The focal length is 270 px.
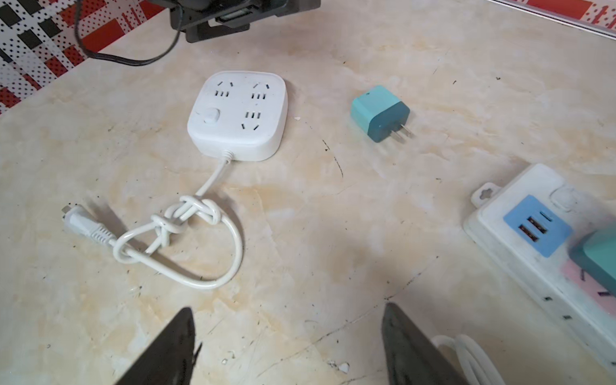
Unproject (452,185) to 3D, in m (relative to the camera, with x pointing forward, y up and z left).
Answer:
(0.266, 0.008, -0.133)

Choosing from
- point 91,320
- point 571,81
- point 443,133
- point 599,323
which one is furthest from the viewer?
point 571,81

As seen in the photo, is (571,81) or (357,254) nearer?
(357,254)

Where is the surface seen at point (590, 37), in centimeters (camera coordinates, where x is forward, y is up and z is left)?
(34.4, 17.8, -33.9)

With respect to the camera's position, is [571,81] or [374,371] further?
[571,81]

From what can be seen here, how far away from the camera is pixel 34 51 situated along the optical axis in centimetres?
35.6

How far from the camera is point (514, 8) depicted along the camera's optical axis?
37.4 centimetres

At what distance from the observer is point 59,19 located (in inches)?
14.19

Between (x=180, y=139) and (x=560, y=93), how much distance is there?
0.42 metres

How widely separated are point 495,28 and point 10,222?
607 millimetres

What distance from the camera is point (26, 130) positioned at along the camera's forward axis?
310mm

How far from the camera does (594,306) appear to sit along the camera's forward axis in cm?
19.6

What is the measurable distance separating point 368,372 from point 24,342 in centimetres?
27.7

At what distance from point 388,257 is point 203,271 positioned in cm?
15.9

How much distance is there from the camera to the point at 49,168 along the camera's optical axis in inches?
11.23

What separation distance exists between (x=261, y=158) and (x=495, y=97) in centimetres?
26.3

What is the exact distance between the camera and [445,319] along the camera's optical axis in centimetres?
22.1

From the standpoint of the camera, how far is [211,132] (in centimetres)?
26.2

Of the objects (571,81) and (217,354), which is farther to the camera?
(571,81)

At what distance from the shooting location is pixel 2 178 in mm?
281

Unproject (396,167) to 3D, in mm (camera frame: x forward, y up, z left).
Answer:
(275, 24, -86)

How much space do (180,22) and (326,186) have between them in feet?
0.63

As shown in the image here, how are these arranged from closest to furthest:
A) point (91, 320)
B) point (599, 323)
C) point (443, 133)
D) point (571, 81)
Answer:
point (599, 323), point (91, 320), point (443, 133), point (571, 81)
